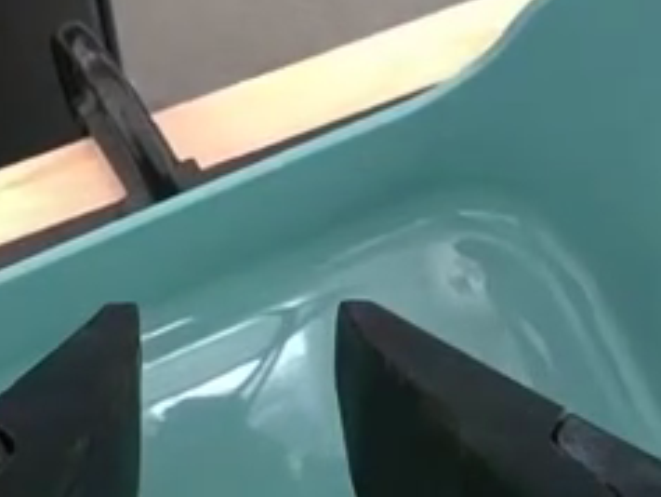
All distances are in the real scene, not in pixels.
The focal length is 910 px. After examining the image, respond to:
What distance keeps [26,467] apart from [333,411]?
206mm

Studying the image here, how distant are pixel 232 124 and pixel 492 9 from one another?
0.094m

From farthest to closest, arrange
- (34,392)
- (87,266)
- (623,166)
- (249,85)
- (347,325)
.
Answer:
(249,85)
(623,166)
(87,266)
(347,325)
(34,392)

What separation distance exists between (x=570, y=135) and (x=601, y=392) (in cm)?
8.3

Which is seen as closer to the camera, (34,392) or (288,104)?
(34,392)

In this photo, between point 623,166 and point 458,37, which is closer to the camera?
point 623,166

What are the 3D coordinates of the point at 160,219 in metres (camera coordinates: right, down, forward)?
(-0.038, -0.006, 0.196)

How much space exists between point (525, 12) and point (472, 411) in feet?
0.417

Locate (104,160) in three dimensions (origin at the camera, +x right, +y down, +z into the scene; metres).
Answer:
(-0.067, -0.026, 0.260)

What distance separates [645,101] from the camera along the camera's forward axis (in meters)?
0.212

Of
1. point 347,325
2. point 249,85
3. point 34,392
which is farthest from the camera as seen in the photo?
point 249,85

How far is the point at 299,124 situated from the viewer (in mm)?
274

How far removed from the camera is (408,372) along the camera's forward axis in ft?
0.291

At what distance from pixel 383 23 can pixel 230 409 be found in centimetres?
99.8

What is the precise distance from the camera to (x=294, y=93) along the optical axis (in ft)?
0.917

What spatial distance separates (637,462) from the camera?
0.074 meters

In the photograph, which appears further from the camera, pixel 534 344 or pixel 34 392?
pixel 534 344

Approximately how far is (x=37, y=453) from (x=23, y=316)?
0.154 metres

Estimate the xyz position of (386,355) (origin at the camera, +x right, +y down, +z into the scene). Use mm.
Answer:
(5, 10, 93)

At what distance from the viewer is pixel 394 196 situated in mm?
263

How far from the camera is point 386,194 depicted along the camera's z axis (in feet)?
0.840

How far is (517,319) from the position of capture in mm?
279

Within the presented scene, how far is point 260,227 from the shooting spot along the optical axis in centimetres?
23.5
